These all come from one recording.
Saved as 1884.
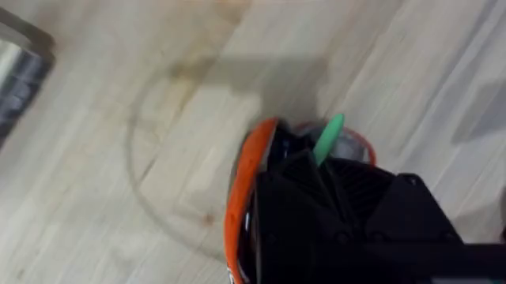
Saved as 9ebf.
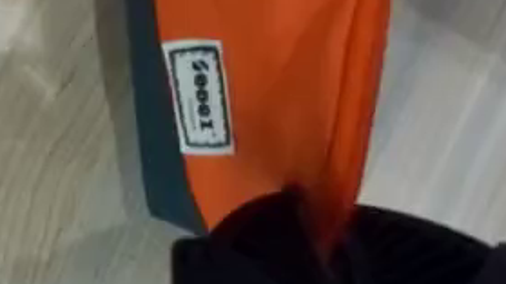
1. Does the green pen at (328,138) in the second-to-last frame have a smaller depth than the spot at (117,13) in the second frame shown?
Yep.
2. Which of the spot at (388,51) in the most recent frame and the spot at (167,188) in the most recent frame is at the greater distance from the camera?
The spot at (388,51) in the most recent frame.
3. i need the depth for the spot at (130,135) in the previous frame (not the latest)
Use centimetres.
30.3 centimeters.
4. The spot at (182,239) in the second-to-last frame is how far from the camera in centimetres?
31.1 centimeters.
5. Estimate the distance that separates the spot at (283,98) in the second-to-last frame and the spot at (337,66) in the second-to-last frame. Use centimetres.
6.9 centimeters.
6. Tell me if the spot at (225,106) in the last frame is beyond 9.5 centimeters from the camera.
Yep.
